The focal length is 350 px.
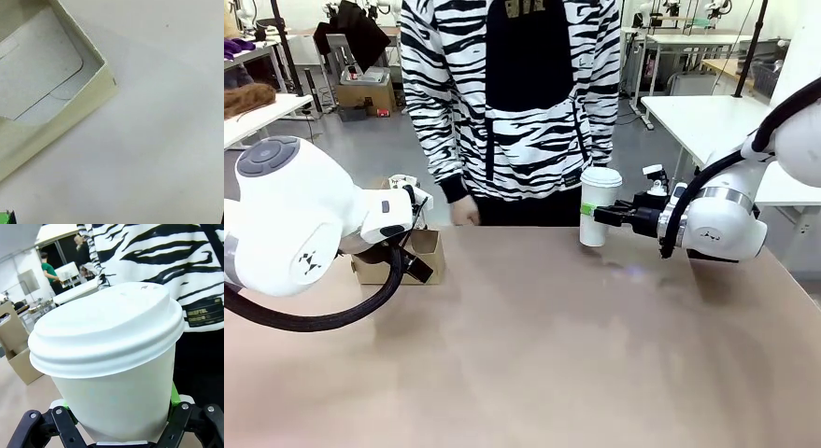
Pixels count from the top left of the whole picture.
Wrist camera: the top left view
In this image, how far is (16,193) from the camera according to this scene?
0.790 feet

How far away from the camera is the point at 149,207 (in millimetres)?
230

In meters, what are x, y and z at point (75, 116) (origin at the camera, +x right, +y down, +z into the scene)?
(-0.023, 0.003, 0.217)

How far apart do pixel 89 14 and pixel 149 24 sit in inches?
1.74

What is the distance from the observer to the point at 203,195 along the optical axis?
0.23m

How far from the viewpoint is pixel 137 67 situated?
0.24 meters

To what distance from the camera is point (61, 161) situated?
240mm

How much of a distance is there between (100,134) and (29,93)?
5.9 centimetres

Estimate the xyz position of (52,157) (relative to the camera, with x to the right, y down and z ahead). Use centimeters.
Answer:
(-4.1, 3.2, 24.1)

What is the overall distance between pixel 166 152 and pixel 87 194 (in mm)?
60

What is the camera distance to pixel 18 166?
0.769 feet

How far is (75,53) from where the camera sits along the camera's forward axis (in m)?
0.25

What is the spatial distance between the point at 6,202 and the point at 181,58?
0.528ft

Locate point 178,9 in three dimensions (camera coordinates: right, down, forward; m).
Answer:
(0.048, -0.074, 0.242)

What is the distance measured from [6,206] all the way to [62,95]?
91 millimetres

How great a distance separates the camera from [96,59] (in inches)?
9.49

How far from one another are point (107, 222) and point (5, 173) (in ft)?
0.25

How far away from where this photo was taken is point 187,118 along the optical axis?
234 millimetres
